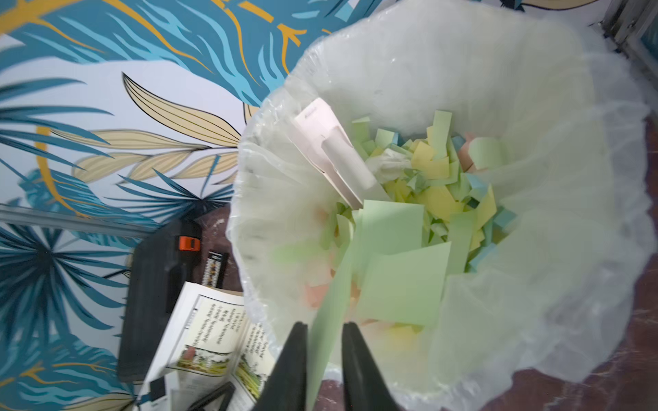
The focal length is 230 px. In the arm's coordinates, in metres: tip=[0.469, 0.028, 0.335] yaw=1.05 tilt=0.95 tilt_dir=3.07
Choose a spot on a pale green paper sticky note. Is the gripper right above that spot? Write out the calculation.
Pale green paper sticky note: pixel (391, 221)
Spot straight below the gripper: (384, 318)
Error right in the picture ≈ 0.005 m
Error up in the picture ≈ 0.071 m
Picture right, in the arm's axes = (cos(yaw), sin(yaw)) = (cos(1.05), sin(1.05)) = (0.498, 0.867)
Picture up, in the arm's axes = (-sin(yaw), cos(yaw)) = (-0.867, 0.498)
Move = error right * picture right + error up * picture up = 0.005 * (0.498, 0.867) + 0.071 * (-0.867, 0.498) = (-0.059, 0.040) m
New position = tip + move = (0.469, 0.028) + (-0.059, 0.040) = (0.410, 0.068) m
Distance to move = sqrt((-0.059)^2 + 0.040^2) = 0.071 m
Lined up (within 0.02 m)? 0.071 >= 0.02, so no
